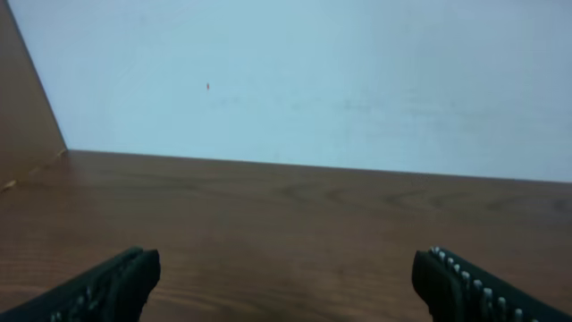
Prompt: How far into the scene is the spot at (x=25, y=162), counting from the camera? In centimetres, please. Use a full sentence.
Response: The spot at (x=25, y=162) lies at roughly 58.0 centimetres from the camera.

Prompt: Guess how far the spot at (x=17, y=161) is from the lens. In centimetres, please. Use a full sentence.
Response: The spot at (x=17, y=161) has a depth from the camera of 56.5 centimetres.

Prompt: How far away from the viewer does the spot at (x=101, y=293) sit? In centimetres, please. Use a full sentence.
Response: The spot at (x=101, y=293) lies at roughly 7.4 centimetres from the camera.

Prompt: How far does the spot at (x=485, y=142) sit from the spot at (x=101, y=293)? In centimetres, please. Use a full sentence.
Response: The distance from the spot at (x=101, y=293) to the spot at (x=485, y=142) is 70.8 centimetres.

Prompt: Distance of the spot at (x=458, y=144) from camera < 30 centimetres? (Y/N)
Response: N

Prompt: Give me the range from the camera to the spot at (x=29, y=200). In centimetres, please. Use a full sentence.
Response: Measured from the camera, the spot at (x=29, y=200) is 51.3 centimetres away.

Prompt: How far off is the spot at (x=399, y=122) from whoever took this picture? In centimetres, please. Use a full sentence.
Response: Relative to the camera, the spot at (x=399, y=122) sits at a depth of 59.2 centimetres.

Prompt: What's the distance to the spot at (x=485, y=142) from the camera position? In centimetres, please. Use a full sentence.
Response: In camera coordinates, the spot at (x=485, y=142) has a depth of 60.4 centimetres.

